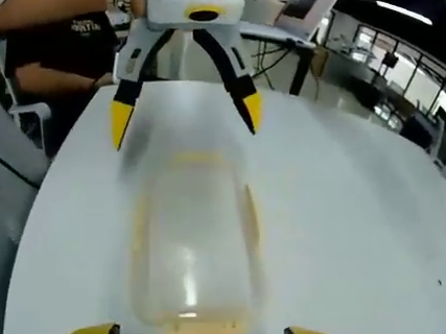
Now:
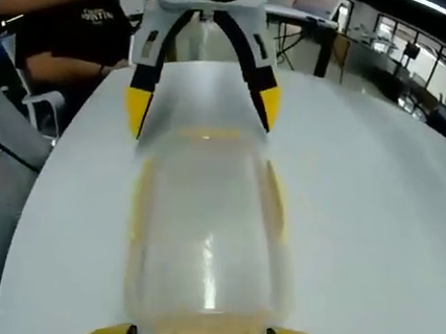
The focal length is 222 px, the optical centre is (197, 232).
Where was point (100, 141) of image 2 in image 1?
[95, 159]
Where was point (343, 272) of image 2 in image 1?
[312, 273]
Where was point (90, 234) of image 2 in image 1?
[93, 245]
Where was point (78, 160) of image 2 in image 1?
[75, 177]
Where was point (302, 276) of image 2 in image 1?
[276, 276]
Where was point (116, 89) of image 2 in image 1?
[101, 103]
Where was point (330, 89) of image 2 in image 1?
[305, 107]
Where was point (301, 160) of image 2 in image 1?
[275, 177]
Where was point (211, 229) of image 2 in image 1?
[199, 240]
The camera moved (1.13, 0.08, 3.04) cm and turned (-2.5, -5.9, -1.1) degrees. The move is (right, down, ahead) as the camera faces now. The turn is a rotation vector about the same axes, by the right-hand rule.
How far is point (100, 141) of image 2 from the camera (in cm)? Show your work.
Match in image 1: (95, 159)
Lens distortion: too large to triangulate
Depth by eye ≈ 22.2 cm
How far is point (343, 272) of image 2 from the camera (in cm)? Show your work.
Match in image 1: (312, 273)
Lens distortion: too large to triangulate
Depth by eye ≈ 14.5 cm
